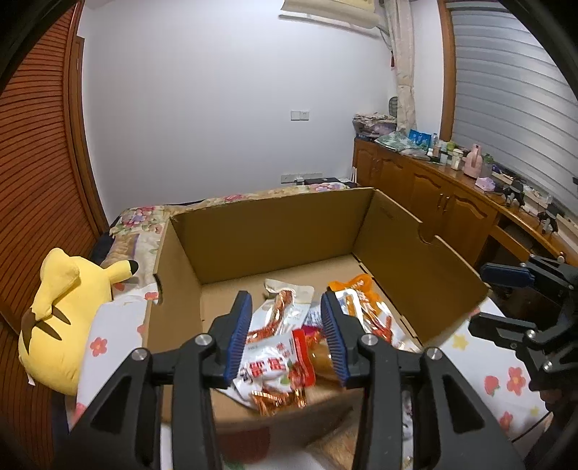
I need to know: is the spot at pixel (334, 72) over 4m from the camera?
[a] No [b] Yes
a
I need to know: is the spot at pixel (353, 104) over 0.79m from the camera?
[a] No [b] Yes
b
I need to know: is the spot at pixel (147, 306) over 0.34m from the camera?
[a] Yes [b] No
b
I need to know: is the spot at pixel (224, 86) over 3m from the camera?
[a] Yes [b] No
b
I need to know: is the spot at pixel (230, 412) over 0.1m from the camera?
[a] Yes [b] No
a
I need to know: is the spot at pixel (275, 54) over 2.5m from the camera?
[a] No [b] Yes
a
